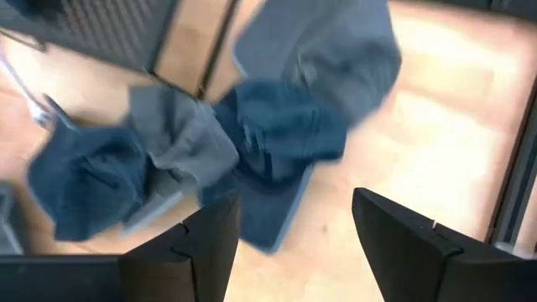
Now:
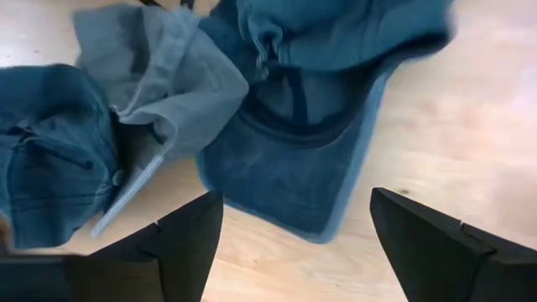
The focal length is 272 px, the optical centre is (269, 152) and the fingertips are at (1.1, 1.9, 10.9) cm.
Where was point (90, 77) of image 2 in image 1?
[136, 131]
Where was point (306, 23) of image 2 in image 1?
[275, 130]
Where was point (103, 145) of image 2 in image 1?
[138, 178]
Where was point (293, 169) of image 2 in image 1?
[258, 206]
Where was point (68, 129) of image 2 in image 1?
[116, 164]
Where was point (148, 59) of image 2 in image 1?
[175, 125]
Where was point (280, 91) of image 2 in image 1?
[257, 158]
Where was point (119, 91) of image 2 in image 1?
[153, 142]
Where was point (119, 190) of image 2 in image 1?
[141, 207]
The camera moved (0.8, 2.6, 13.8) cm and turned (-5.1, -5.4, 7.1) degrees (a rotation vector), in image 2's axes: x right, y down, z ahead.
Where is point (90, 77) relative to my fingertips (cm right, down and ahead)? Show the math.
In image 1: (136, 131)
Lens distortion: small
With the camera's turn undone = (136, 131) rotated by (5.1, 5.4, -7.1) degrees = (163, 122)
Parallax in x = 163 - 90 = 73 px
Pixels from centre = 163 - 269 = -106 px
Depth = (focal length * move right - pixels from centre * move ahead) / parallax = (272 * 0.8 - (-106) * 13.8) / 73 = (217.6 - (-1462.8)) / 73 = 1680.4 / 73 = 23.0 cm
Right of the camera: about -15.4 cm
Down from the camera: about -6.4 cm
Offset = (right, down, depth) - fingertips = (-15.4, -6.4, 23.0) - (1.1, 1.9, 10.9) = (-16.5, -8.3, 12.1) cm
Between the fingers? no
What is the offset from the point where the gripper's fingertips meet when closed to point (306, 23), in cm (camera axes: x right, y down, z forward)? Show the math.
In image 1: (275, 130)
Lens distortion: small
With the camera's turn undone = (275, 130) rotated by (5.1, 5.4, -7.1) degrees = (297, 103)
Parallax in y = 103 - 23 = 80 px
Pixels from centre = 103 - 152 = -49 px
Depth = (focal length * move down - pixels from centre * move ahead) / parallax = (272 * 2.6 - (-49) * 13.8) / 80 = (707.2 - (-676.2)) / 80 = 1383.4 / 80 = 17.3 cm
Right of the camera = (x - centre x) * depth / focal length = (306 - 269) * 17.3 / 272 = 2.4 cm
Down from the camera = (y - centre y) * depth / focal length = (23 - 152) * 17.3 / 272 = -8.2 cm
Offset = (right, down, depth) - fingertips = (2.4, -8.2, 17.3) - (1.1, 1.9, 10.9) = (1.3, -10.1, 6.4) cm
Between the fingers? no
